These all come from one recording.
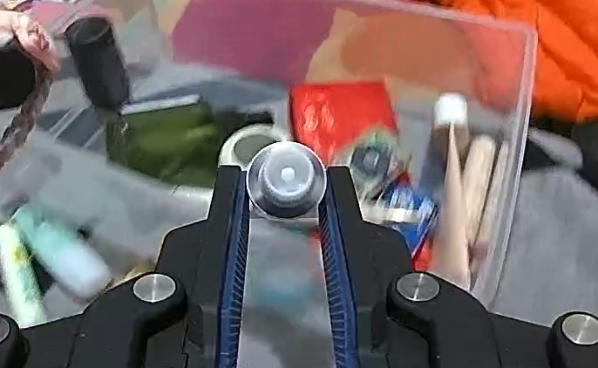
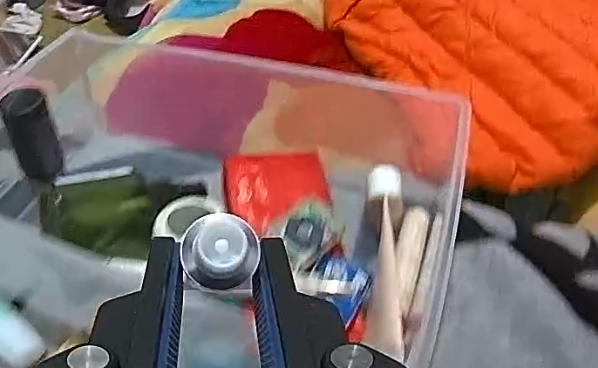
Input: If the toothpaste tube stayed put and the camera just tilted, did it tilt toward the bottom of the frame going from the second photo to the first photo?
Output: yes
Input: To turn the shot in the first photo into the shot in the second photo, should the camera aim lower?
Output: no
